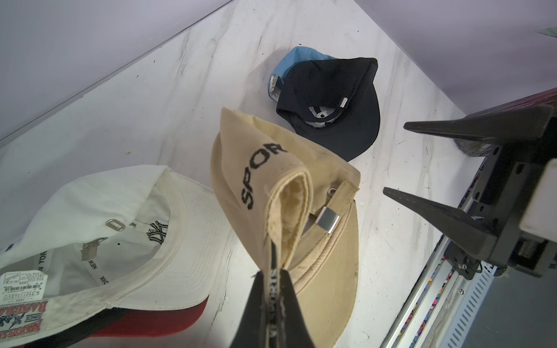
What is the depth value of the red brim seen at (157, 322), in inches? 9.6 in
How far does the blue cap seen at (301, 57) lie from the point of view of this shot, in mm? 427 mm
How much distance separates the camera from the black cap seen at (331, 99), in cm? 42.9 cm
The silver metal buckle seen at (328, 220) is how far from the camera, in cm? 20.1 cm
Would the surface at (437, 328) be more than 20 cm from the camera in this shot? yes
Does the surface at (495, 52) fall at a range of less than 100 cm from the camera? yes
